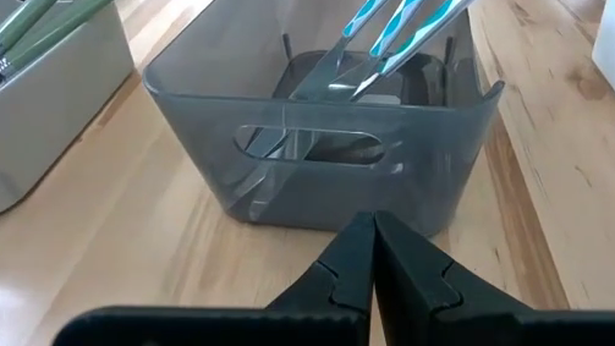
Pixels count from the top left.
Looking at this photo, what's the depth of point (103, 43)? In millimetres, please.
296 mm

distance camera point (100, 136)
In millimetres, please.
277 mm

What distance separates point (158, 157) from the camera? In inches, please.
10.0 in

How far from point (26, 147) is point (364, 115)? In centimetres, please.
20.6 cm

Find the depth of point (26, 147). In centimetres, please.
23.6 cm

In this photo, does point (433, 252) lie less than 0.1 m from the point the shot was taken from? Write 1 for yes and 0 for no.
1

